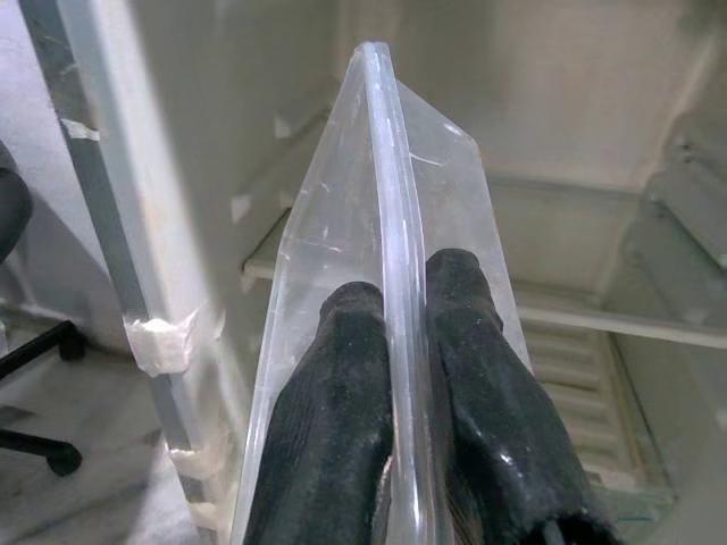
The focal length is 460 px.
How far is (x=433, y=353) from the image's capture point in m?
0.07

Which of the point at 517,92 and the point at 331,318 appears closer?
the point at 331,318

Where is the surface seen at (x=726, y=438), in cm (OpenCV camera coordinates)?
(27.5, 13.1, 34.8)

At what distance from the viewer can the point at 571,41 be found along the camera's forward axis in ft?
1.46

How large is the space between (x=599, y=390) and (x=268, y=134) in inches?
15.68

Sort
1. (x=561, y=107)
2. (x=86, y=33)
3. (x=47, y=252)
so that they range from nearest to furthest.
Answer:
(x=86, y=33) < (x=561, y=107) < (x=47, y=252)

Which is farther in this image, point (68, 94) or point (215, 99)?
point (215, 99)

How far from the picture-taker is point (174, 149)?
239 mm

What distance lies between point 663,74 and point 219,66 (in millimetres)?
422

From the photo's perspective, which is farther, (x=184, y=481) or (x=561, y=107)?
(x=561, y=107)

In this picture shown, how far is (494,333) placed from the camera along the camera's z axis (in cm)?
7.0

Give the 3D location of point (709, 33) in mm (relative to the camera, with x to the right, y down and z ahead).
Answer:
(320, -217, 425)

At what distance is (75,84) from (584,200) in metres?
0.50

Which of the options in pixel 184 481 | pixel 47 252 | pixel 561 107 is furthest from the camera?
pixel 47 252

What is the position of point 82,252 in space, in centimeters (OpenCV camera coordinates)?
(-56.4, -2.9, 91.2)

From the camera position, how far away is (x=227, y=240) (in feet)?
1.03

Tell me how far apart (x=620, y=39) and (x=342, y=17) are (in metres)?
0.27

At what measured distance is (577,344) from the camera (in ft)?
1.67

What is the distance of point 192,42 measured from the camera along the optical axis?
237mm

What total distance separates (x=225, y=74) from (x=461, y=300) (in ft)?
0.82

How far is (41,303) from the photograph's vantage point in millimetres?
1066

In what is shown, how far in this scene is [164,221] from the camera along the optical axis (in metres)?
0.24

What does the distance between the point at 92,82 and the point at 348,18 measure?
354mm
